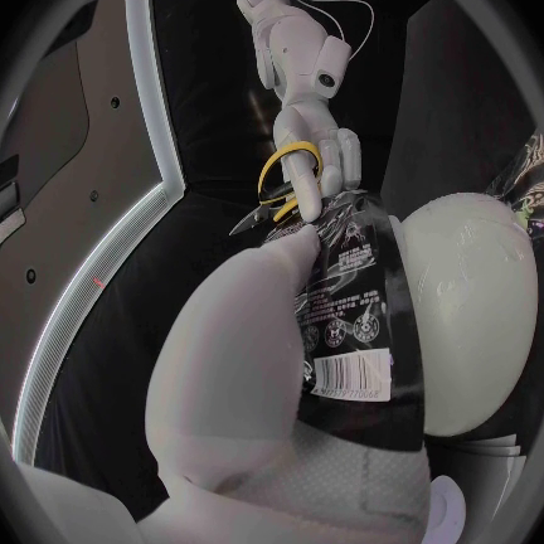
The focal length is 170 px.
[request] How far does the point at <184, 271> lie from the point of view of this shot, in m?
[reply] The camera sees the point at <184, 271> at a depth of 0.908 meters.
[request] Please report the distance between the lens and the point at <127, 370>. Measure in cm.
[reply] In camera coordinates, the point at <127, 370> has a depth of 59.3 centimeters.
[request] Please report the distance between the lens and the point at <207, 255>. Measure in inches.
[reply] The camera sees the point at <207, 255> at a depth of 37.7 inches.
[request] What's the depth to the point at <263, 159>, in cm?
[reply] Looking through the camera, the point at <263, 159> is about 112.9 centimeters away.
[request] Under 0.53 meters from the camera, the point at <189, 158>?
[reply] no
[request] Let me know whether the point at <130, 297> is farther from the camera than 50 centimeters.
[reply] yes
